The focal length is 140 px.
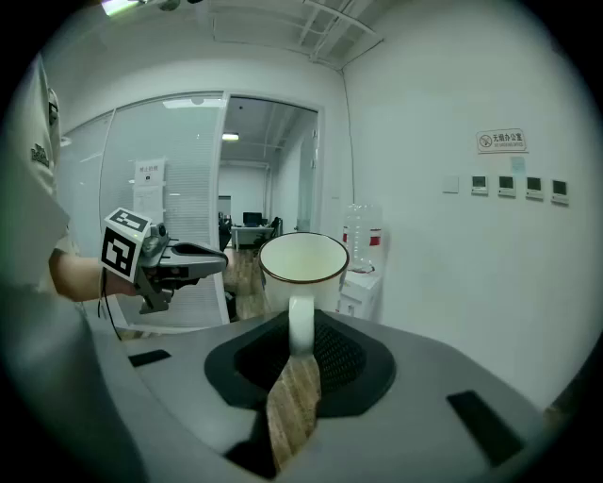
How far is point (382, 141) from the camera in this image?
86.2 cm

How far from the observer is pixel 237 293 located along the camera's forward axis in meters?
2.035

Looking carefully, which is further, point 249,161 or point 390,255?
point 249,161

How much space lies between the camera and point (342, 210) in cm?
137.9

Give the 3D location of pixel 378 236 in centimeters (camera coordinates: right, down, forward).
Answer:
(46.2, -2.6, 81.0)

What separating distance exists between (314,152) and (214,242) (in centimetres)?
127.7

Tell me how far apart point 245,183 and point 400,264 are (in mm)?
4821

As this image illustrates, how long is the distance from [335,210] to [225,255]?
1.328 m

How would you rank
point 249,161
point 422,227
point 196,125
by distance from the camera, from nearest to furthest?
1. point 422,227
2. point 196,125
3. point 249,161

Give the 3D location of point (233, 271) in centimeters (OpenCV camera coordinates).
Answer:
(-149.8, 65.9, 283.9)

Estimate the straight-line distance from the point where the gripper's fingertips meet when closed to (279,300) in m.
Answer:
0.013

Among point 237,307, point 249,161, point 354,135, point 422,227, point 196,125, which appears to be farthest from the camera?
point 249,161

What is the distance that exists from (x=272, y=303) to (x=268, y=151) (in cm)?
480.6

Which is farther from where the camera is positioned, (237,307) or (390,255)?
(237,307)

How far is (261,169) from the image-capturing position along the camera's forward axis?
4401 millimetres

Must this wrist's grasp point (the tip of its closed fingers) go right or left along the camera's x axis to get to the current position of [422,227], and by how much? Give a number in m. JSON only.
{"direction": "right", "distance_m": 0.698}

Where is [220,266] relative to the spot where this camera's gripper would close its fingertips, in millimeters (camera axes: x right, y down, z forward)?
(-125, -11, 102)

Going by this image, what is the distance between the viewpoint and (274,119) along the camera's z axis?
8.551 feet

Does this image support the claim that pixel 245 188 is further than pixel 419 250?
Yes

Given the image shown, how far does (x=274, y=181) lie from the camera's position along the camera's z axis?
4.497 meters

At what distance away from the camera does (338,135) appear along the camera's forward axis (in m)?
1.260

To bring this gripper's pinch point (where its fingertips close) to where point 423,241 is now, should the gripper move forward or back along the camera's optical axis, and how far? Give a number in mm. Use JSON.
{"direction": "forward", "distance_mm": 567}

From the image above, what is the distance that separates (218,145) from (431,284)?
1773 millimetres

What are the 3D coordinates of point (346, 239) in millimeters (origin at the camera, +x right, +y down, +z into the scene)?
(278, -9, 886)

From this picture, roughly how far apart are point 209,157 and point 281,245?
50.46 inches

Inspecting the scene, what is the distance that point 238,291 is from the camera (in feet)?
6.968

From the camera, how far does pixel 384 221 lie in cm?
93.0
